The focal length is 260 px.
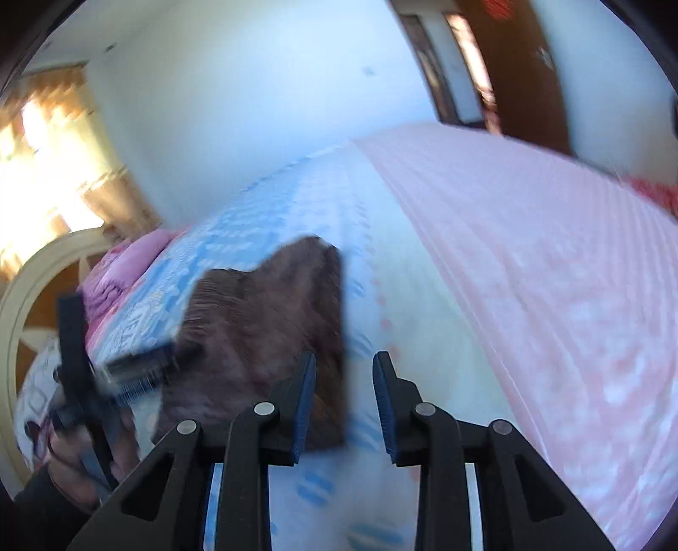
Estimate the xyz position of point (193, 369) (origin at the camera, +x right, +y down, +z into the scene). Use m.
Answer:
(-0.148, 0.077, 0.220)

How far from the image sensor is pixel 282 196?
0.740m

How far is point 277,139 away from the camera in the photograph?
1875mm

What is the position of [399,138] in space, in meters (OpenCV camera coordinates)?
(0.209, -0.560, 0.815)

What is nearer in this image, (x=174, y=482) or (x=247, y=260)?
(x=174, y=482)

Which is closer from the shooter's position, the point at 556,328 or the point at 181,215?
the point at 556,328

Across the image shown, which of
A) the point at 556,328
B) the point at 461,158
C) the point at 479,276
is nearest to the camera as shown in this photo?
the point at 556,328

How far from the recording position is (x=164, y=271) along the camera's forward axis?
2.453 ft

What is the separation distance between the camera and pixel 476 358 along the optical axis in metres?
0.172

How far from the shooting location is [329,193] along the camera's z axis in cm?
58.0

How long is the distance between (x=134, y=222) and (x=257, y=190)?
3.766ft

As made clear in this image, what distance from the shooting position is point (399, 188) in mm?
456

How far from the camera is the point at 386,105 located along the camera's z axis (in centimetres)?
175.2

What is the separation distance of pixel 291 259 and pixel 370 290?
0.125 m

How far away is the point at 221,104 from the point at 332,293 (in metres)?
2.303

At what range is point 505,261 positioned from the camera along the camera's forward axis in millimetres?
226

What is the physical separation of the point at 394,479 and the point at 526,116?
263.7cm
